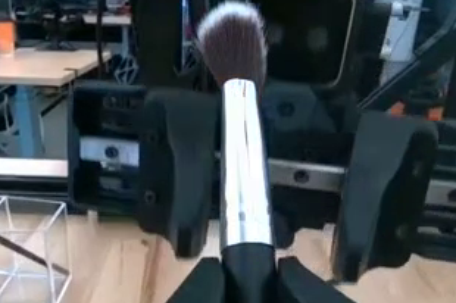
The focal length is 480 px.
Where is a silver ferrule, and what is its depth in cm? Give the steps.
Position in the image: (247, 205)
Edge pixels: (221, 164), (265, 164)
Span in the image = 265 - 221 = 44 px
Real span ≈ 1.1 cm
Depth = focal length × real span / span in the image = 480 × 1.1 / 44 = 12.0 cm
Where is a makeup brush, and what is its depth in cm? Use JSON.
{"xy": [230, 34], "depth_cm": 14.0}
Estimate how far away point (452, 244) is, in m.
0.195
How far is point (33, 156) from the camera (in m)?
2.222
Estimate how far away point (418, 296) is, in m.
0.451
